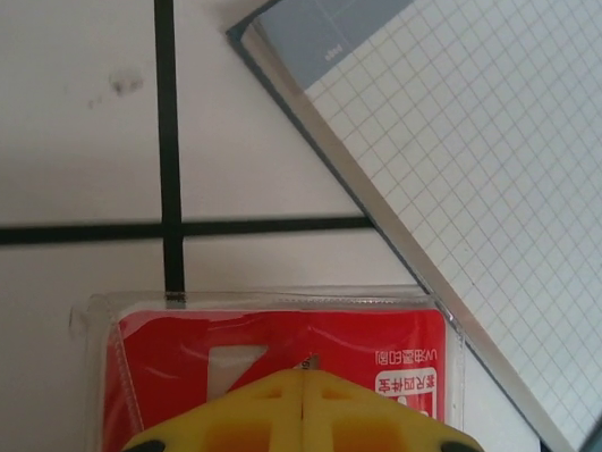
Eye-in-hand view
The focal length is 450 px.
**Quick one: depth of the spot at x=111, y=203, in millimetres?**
87 millimetres.

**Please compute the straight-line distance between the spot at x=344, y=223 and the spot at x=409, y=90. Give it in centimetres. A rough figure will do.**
4 centimetres.

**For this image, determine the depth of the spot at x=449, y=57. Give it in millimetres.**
116 millimetres.

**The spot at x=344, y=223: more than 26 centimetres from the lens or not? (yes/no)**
No.

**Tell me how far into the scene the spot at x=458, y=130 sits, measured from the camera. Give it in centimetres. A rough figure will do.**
11 centimetres.

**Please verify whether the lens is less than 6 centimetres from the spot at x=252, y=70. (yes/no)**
No.

